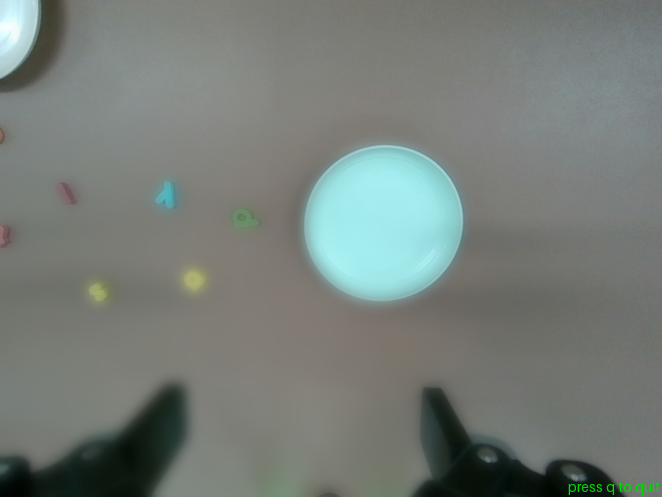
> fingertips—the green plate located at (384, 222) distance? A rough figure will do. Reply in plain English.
Distance is 15 inches.
